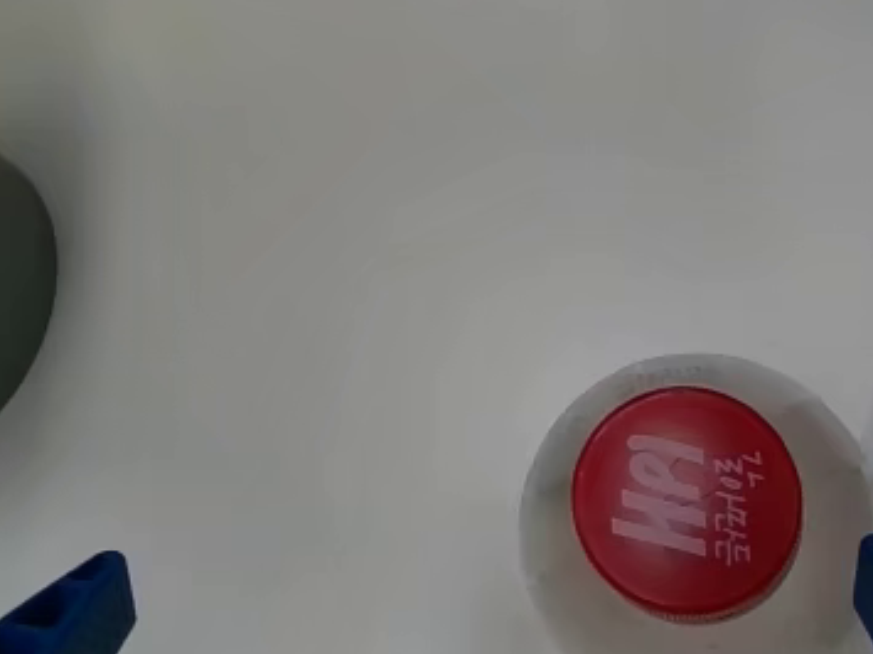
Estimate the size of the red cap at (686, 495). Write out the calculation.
Actual size ≈ 3.0 cm
Edge pixels: (686, 387), (686, 618)
Apparent size = 618 - 387 = 231 px
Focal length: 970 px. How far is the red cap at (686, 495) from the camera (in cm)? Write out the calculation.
Depth = focal length * actual size / apparent size = 970 * 3.0 / 231 = 12.6 cm
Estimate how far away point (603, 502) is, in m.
0.13
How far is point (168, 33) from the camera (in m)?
0.43
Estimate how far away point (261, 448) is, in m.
0.36
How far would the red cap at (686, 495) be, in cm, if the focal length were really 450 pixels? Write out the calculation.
Depth = focal length * actual size / apparent size = 450 * 3.0 / 231 = 5.8 cm
